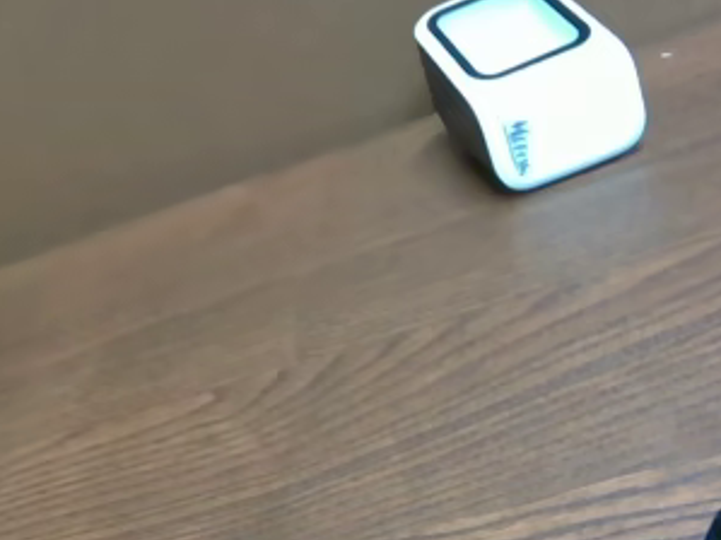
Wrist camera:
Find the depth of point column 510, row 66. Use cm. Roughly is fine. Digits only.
47
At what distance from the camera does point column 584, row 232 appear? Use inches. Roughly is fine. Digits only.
17
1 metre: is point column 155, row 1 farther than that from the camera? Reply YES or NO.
NO
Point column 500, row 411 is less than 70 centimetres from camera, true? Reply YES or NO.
YES
